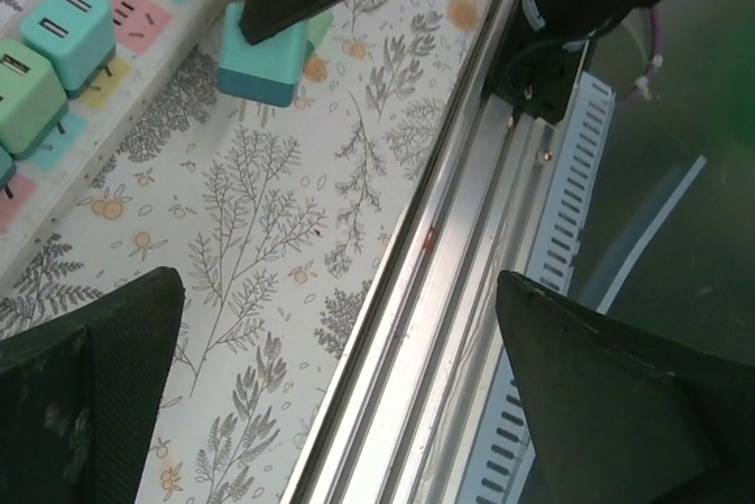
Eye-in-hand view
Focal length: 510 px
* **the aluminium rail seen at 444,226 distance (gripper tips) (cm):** 22.5
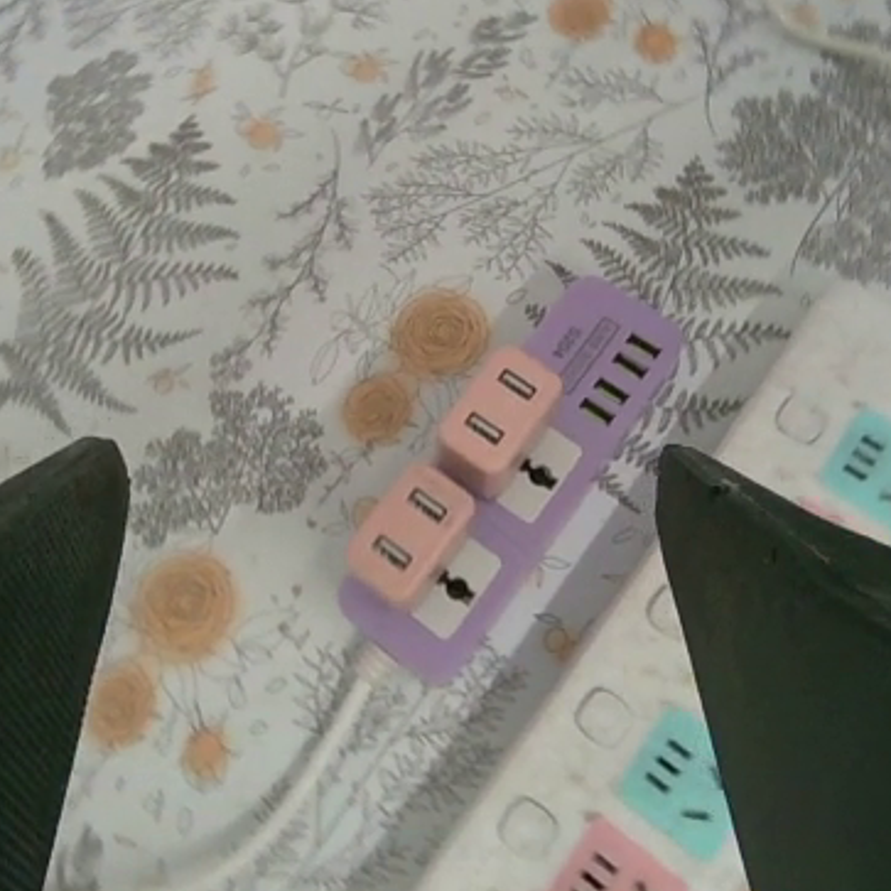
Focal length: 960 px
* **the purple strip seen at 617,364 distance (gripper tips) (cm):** 22.6
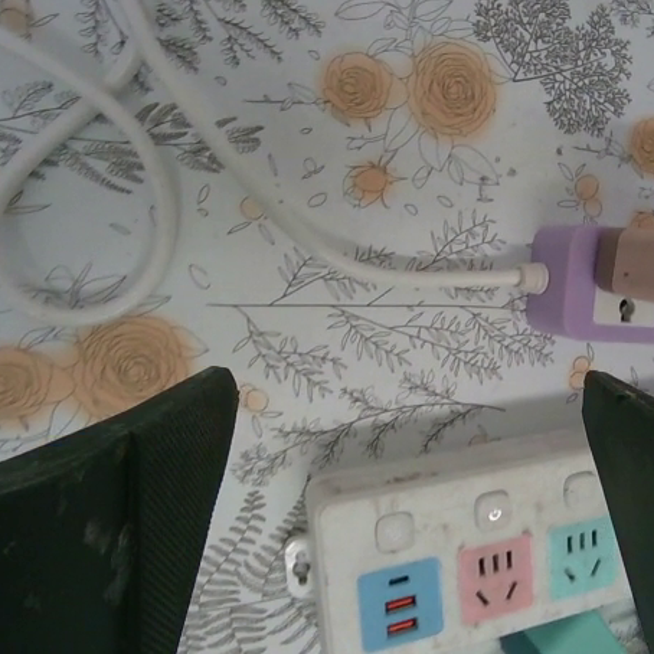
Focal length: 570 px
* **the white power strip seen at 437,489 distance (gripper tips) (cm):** 9.2
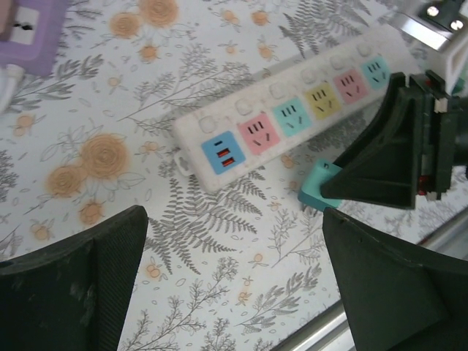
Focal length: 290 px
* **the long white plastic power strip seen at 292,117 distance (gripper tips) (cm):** 18.2
